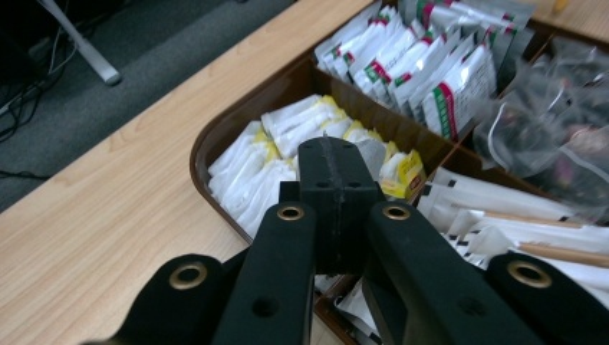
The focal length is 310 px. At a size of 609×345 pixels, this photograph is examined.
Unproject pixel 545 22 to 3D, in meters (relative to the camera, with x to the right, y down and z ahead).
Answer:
(0.172, -0.108, 0.222)

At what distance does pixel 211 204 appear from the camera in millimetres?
175

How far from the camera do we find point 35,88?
1450 millimetres

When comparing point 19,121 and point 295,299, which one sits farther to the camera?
point 19,121

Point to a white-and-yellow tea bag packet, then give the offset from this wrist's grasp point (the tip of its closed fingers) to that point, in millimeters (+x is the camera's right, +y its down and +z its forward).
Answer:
(391,173), offset (46, -2, 88)

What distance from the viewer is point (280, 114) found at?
9.29 inches

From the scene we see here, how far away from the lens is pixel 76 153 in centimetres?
120.5

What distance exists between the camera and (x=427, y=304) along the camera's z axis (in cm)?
5.3

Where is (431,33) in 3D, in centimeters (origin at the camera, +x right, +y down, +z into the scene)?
(9.5, -10.4, 23.2)

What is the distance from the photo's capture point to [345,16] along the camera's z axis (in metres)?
0.360

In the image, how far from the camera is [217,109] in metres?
0.302

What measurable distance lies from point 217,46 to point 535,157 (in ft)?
4.997

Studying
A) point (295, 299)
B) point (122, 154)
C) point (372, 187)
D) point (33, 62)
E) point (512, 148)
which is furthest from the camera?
point (33, 62)

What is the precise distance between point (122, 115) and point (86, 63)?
0.486m

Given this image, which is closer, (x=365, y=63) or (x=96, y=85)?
(x=365, y=63)

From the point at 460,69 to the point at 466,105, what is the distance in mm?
24

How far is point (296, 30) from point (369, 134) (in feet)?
0.636

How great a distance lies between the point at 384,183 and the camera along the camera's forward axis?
0.194 meters
